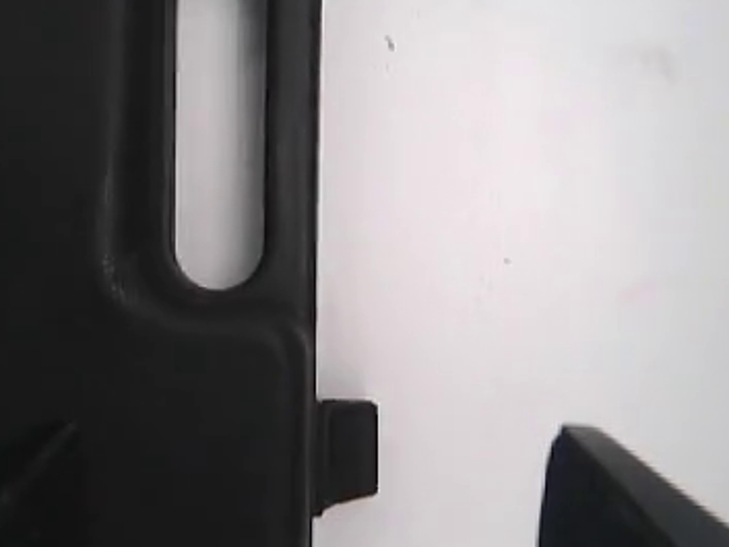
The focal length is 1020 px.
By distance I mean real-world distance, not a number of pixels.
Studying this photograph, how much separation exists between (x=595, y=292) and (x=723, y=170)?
0.051m

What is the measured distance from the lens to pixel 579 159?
300 millimetres

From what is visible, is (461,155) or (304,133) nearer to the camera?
(304,133)

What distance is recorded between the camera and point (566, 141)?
299mm

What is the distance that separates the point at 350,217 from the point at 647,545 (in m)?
0.210

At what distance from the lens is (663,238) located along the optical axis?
302mm

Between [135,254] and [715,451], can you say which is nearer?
[135,254]

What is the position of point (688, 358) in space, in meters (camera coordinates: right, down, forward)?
(0.094, 0.025, 0.304)

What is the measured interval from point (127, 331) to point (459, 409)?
4.22 inches

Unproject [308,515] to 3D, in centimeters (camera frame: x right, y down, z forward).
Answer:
(-1.4, 5.9, 24.8)

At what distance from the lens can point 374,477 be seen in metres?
0.282

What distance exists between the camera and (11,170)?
232 millimetres

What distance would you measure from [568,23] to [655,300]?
8.4cm

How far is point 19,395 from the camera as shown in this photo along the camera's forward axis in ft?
0.766

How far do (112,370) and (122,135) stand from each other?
5.5 centimetres

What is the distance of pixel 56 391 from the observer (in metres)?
0.234

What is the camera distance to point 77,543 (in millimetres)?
114

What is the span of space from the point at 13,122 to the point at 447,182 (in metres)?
0.124

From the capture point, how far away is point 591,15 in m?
0.299

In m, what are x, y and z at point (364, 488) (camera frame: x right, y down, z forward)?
(0.000, 0.059, 0.279)

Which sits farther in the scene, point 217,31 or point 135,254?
point 217,31
